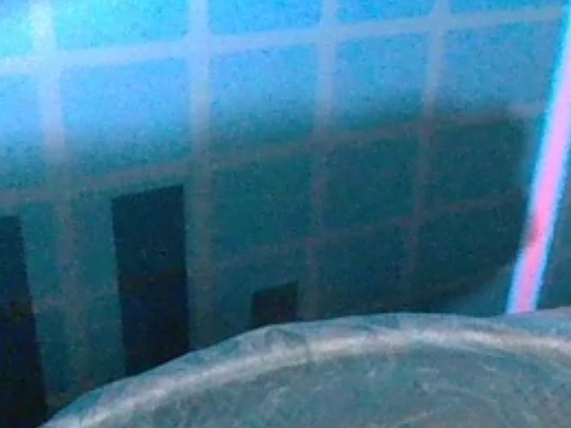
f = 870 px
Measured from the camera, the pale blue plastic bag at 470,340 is 8.6 in away.
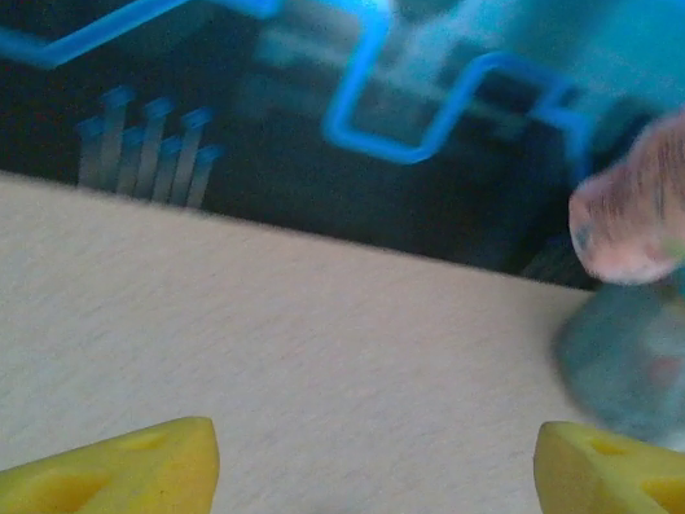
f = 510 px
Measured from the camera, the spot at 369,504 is 17.3 in away.
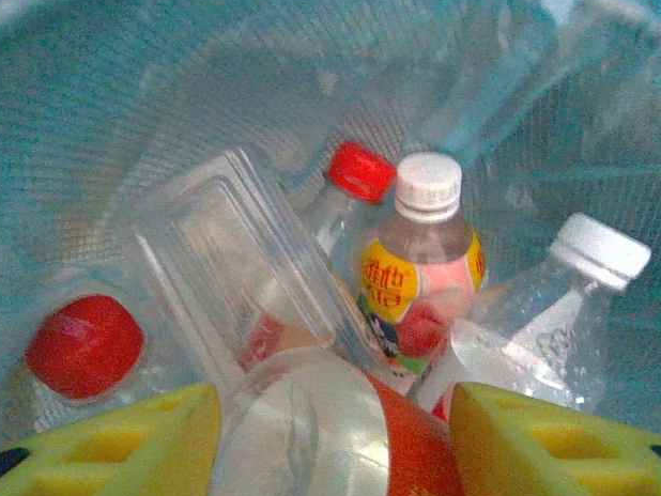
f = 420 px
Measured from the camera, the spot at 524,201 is 7.7 in away.
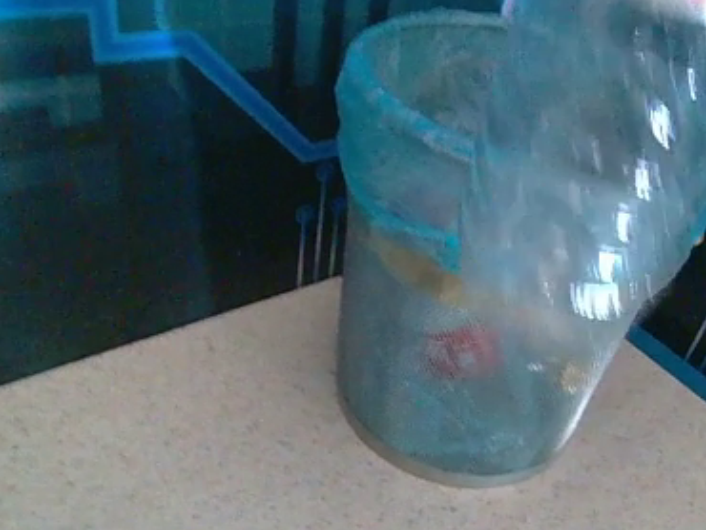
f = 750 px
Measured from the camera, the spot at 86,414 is 23.1 in away.
